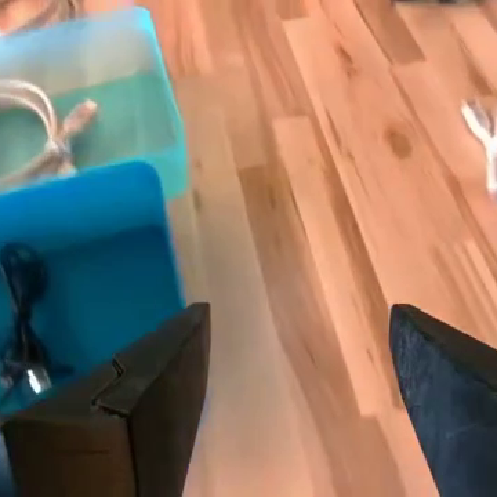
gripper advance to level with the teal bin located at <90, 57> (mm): 391
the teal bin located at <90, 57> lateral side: left
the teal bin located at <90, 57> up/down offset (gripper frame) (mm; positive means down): -88
